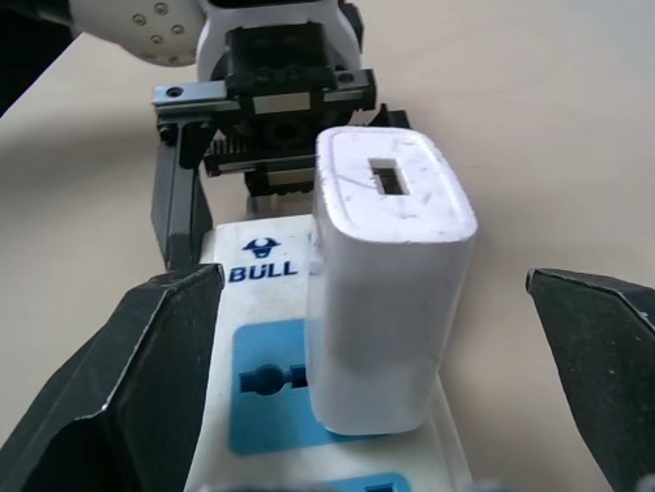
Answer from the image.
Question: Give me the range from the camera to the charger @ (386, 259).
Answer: The charger @ (386, 259) sits about 77 mm away.

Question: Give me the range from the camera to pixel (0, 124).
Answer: Pixel (0, 124) sits about 316 mm away.

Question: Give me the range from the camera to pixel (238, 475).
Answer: Pixel (238, 475) sits about 95 mm away.

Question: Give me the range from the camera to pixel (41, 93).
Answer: Pixel (41, 93) sits about 348 mm away.

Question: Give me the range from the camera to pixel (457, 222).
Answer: Pixel (457, 222) sits about 79 mm away.

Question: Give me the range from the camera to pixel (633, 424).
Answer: Pixel (633, 424) sits about 72 mm away.

